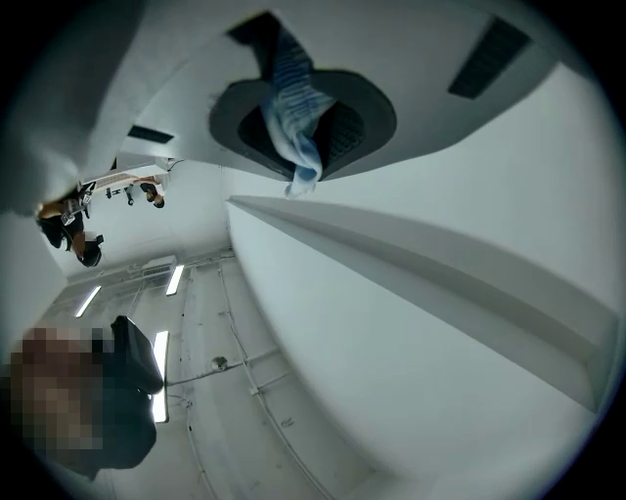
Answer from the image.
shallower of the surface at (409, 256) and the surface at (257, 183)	The surface at (409, 256)
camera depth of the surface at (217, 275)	3.35m
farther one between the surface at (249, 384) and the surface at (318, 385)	The surface at (249, 384)
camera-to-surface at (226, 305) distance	2.35m
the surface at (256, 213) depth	1.32m
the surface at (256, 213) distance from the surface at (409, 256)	1.28m
